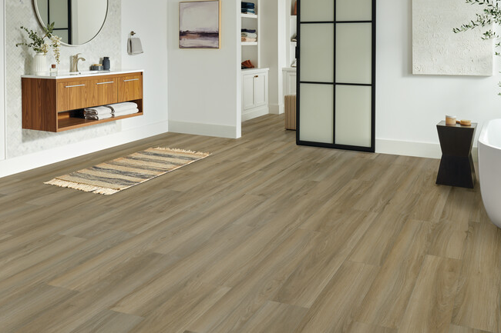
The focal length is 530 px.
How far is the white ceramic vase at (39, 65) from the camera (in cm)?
489.8
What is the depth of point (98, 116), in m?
5.22
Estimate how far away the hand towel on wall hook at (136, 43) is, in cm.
618.0
